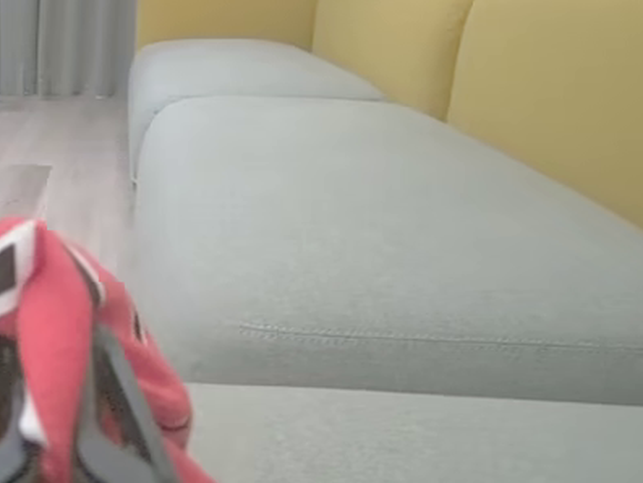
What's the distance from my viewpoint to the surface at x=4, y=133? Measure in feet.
9
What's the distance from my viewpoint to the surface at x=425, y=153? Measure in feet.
4
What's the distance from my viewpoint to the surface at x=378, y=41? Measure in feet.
7
